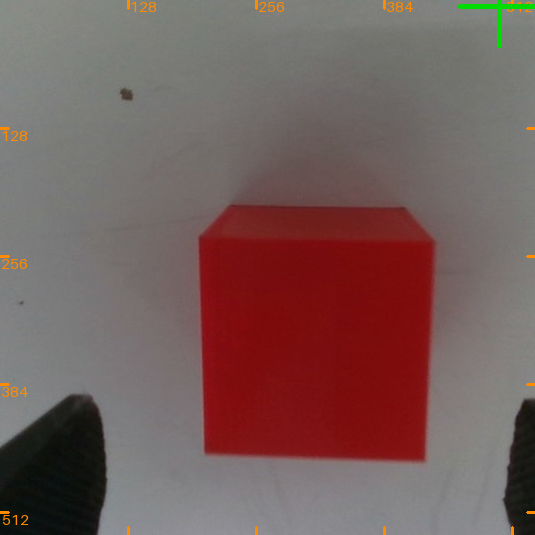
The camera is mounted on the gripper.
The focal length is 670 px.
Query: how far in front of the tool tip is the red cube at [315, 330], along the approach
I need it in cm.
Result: 1.9
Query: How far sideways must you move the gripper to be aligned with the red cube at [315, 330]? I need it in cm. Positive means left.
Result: -0.3
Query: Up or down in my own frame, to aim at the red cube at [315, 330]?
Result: up
